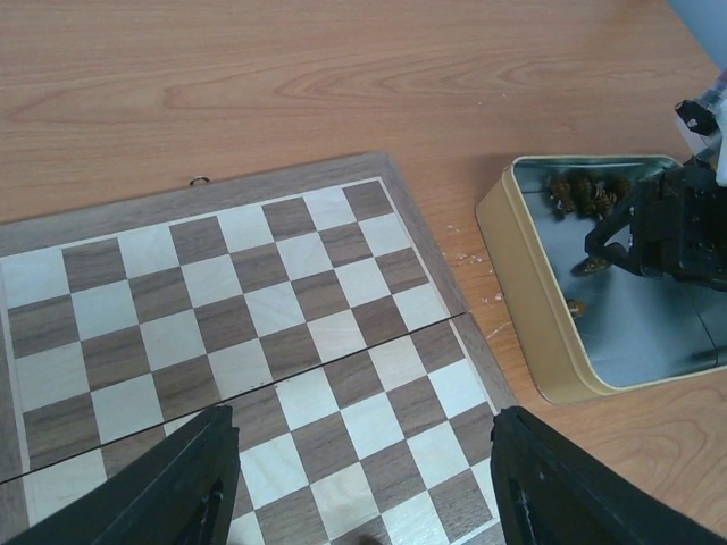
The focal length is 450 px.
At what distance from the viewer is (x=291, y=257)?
11.60 inches

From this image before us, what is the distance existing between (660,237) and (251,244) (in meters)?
0.259

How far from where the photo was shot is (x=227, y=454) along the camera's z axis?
0.291 ft

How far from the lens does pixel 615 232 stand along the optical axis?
1.098 ft

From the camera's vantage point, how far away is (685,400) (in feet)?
1.155

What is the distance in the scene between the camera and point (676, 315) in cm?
38.4

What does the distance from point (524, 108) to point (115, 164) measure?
0.383 m

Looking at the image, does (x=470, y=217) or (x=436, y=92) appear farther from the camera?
(x=436, y=92)

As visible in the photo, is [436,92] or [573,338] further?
[436,92]

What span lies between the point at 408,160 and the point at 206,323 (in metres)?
0.223

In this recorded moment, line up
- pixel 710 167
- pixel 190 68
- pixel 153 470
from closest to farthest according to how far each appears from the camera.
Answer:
pixel 153 470
pixel 710 167
pixel 190 68

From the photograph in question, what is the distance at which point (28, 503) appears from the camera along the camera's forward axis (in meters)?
0.207

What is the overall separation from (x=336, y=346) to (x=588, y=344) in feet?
0.689

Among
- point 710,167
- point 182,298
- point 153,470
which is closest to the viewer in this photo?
point 153,470

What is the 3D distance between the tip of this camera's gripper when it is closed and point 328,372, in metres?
0.176

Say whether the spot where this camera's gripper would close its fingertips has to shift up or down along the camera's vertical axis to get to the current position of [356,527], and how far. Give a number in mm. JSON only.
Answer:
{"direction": "down", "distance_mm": 101}

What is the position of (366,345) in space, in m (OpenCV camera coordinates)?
(0.004, 0.045, 0.280)

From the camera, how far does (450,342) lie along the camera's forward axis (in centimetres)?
29.6

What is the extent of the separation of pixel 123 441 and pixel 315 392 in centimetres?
10.3

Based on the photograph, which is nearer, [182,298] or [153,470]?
[153,470]

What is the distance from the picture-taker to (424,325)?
296mm

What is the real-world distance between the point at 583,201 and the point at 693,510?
25.4 cm

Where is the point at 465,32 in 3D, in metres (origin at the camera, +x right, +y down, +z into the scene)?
(0.116, -0.266, 0.486)

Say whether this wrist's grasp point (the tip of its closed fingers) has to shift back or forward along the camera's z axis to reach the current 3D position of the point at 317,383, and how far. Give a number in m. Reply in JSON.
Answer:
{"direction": "forward", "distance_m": 0.169}

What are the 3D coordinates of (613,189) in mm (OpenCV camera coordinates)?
(240, -80, 416)

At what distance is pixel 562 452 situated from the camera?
0.224 ft

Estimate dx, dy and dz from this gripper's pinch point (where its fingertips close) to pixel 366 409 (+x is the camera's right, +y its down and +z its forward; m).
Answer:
(0.002, 0.046, 0.169)
